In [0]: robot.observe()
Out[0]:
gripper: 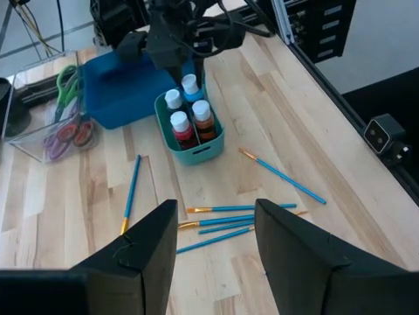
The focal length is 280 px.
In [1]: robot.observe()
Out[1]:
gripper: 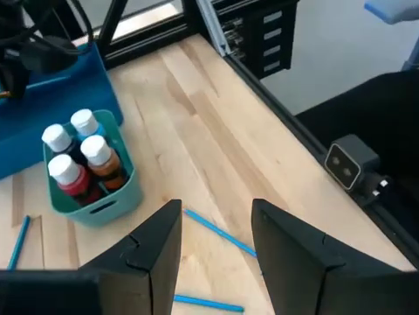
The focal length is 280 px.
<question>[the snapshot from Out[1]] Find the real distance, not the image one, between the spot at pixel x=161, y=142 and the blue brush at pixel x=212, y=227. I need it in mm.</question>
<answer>159</answer>
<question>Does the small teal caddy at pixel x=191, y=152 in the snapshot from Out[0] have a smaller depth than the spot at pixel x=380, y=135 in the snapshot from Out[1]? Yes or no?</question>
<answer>yes</answer>
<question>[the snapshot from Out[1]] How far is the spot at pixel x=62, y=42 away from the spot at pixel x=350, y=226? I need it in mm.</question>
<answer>408</answer>
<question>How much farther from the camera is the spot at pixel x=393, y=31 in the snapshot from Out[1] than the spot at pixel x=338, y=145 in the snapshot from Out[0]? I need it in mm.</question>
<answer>1301</answer>
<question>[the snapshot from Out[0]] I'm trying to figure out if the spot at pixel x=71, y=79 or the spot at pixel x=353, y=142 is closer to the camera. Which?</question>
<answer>spot at pixel x=353, y=142</answer>
